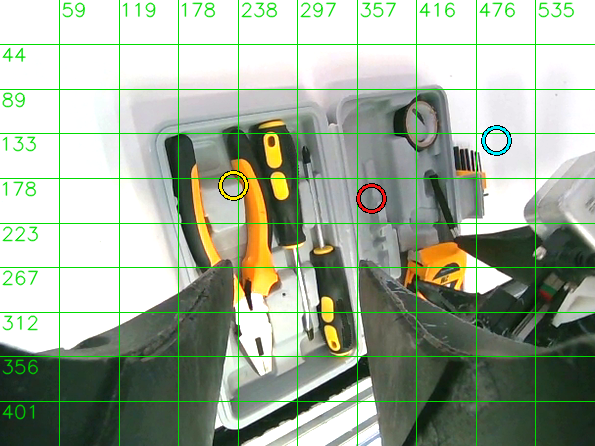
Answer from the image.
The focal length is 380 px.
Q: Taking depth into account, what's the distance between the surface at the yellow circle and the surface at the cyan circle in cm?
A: 30.8
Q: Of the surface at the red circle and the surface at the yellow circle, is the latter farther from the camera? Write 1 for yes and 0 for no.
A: 0
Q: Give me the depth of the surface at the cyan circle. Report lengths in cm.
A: 40.2
